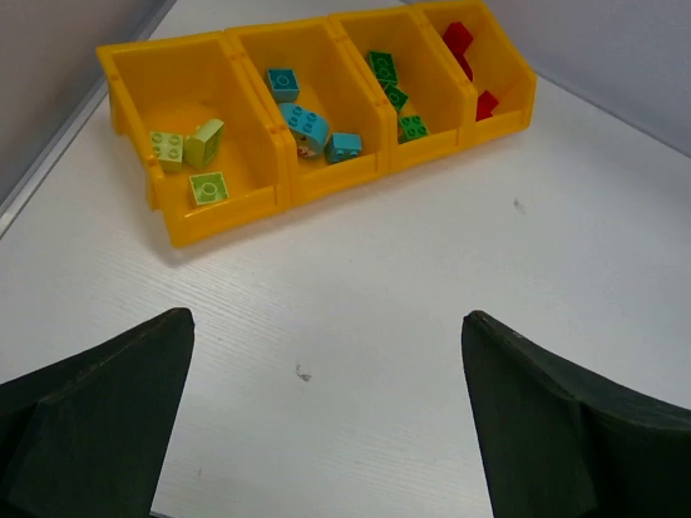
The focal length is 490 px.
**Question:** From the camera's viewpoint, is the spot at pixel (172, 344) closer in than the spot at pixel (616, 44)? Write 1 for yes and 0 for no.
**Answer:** 1

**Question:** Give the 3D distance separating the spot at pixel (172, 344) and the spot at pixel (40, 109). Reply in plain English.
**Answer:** ~426 mm

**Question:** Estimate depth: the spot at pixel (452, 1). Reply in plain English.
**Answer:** Roughly 623 mm.

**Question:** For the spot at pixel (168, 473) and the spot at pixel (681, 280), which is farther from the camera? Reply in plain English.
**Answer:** The spot at pixel (681, 280) is the farther one.

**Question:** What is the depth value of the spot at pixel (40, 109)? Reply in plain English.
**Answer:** The depth is 448 mm.

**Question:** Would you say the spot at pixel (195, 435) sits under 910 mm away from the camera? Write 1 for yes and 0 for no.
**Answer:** 1

